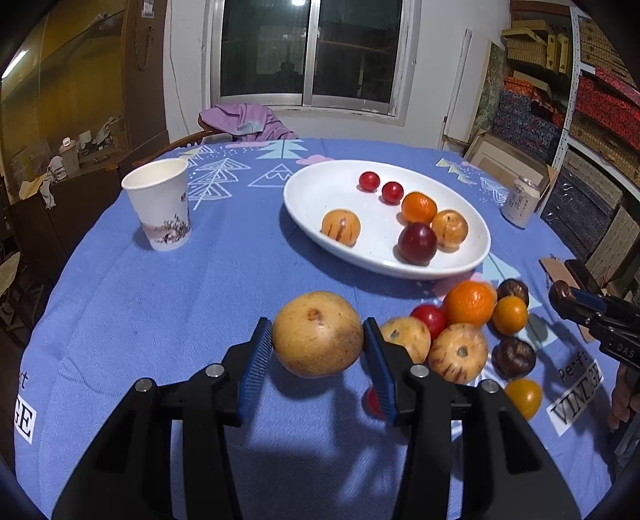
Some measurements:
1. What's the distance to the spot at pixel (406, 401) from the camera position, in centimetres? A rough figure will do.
6 centimetres.
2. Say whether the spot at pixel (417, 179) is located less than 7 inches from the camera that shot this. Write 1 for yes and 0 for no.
0
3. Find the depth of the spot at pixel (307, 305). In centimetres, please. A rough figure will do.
11 centimetres.
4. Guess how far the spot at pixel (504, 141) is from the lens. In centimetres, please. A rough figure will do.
101 centimetres.
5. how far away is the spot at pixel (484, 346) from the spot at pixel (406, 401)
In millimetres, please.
118 millimetres.
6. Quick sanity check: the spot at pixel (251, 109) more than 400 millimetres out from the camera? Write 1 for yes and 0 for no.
1
